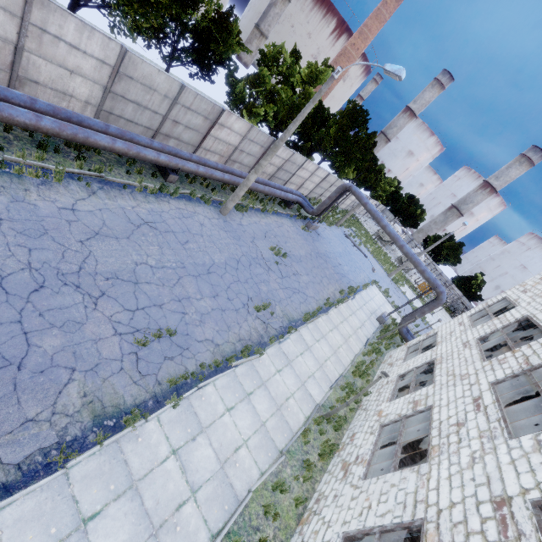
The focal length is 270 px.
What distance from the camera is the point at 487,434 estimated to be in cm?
640

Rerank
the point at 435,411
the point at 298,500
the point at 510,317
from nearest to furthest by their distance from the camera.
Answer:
the point at 298,500 < the point at 435,411 < the point at 510,317

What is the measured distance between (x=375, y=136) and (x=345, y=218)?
9.04 meters

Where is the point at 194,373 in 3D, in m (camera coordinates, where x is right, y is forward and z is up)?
(-2.37, 8.38, -3.15)

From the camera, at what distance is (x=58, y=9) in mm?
9078

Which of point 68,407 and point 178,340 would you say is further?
point 178,340

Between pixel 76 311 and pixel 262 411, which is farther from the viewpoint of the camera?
pixel 262 411

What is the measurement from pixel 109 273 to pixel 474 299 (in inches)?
2533

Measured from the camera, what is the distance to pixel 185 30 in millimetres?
13500

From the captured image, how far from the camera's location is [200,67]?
55.6 ft

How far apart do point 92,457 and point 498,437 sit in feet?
29.0

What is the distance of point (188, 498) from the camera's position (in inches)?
249

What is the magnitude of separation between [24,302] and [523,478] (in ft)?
36.1

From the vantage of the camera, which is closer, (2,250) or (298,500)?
(2,250)

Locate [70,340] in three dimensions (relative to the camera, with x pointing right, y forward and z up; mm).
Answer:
(-4928, 6668, -1719)

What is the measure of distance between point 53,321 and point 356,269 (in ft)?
82.4

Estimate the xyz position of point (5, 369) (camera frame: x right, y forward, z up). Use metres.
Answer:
(-5.40, 5.51, -2.01)

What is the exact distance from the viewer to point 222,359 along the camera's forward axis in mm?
8891

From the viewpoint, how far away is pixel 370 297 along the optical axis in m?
25.0

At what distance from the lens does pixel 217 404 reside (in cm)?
825

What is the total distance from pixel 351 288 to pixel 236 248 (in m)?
11.4

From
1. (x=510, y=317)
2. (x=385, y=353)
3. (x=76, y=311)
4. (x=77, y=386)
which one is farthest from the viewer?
(x=385, y=353)

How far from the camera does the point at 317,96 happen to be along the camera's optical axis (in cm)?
1220
